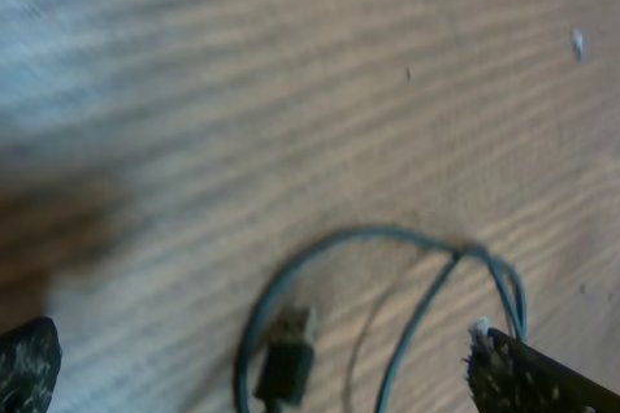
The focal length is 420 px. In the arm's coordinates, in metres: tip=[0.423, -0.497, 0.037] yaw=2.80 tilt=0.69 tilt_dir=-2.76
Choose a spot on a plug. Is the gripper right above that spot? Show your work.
Plug: at (289, 353)
Spot straight below the gripper: (199, 303)
Error right in the picture ≈ 0.023 m
Error up in the picture ≈ -0.015 m
Picture right, in the arm's axes = (cos(yaw), sin(yaw)) = (cos(2.80), sin(2.80)) = (-0.942, 0.335)
Picture up, in the arm's axes = (-sin(yaw), cos(yaw)) = (-0.335, -0.942)
Move = error right × picture right + error up × picture up = 0.023 × (-0.942, 0.335) + (-0.015) × (-0.335, -0.942) = (-0.017, 0.022) m
Goal = tip + move = (0.423, -0.497) + (-0.017, 0.022) = (0.406, -0.475) m
Length of the move = √((-0.017)² + 0.022²) = 0.028 m
Lined up (within 0.02 m)? 0.028 ≥ 0.02, so no
